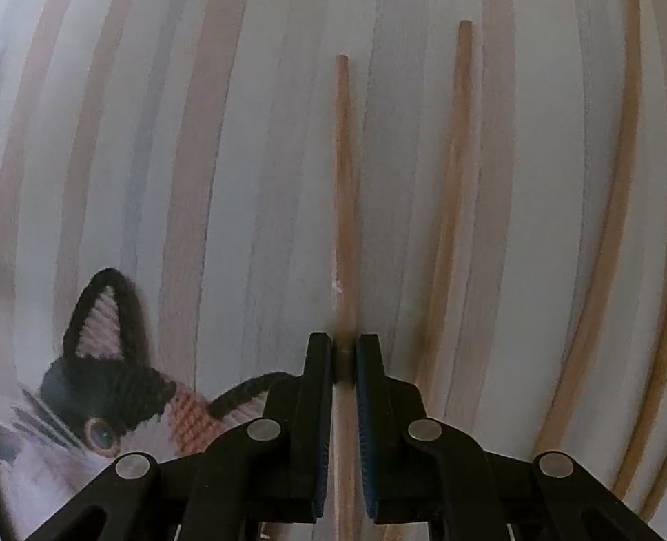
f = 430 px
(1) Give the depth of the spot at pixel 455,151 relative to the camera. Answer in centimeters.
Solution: 11.9
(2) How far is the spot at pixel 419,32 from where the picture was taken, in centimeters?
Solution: 11.6
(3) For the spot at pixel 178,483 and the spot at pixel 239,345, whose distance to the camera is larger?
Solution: spot at pixel 239,345
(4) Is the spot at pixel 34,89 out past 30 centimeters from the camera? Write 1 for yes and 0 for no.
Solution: 0
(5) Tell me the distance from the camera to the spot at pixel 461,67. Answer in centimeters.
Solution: 11.6
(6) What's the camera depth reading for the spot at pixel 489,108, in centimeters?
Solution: 11.7
